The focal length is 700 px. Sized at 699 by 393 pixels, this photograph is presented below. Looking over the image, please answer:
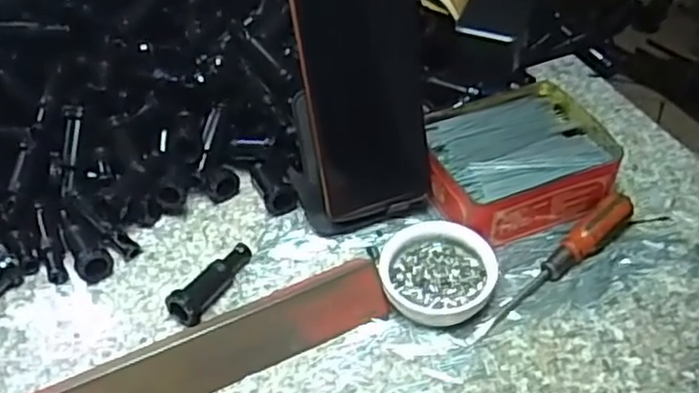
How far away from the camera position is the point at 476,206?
0.47 metres

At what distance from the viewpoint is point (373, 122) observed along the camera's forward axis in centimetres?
60.2

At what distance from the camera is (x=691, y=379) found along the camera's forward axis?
1.360 ft

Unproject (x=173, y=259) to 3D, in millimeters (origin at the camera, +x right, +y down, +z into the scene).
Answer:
(-124, 45, 495)

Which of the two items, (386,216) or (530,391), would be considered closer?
(530,391)

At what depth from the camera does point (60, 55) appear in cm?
55.4

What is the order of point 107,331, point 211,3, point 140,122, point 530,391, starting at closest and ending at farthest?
point 530,391
point 107,331
point 140,122
point 211,3

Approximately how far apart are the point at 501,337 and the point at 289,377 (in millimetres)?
133

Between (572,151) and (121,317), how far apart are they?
33.5 centimetres

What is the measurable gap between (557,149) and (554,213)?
0.171ft

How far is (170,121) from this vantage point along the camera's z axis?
1.773 feet

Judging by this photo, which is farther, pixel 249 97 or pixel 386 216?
pixel 249 97

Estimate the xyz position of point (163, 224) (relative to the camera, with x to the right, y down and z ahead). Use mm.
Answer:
(-138, 21, 520)

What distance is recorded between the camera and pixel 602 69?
2.154 ft

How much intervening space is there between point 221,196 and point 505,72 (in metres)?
0.26

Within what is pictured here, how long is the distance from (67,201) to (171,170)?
78mm

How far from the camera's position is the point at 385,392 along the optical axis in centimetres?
41.3

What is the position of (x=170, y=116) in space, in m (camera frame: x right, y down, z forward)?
(-0.137, -0.061, 0.539)

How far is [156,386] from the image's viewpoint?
1.345 ft

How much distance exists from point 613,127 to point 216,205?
0.33 meters

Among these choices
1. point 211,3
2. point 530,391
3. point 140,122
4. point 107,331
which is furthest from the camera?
point 211,3

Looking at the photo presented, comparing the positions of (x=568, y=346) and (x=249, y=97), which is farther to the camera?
(x=249, y=97)

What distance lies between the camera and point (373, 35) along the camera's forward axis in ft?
1.91
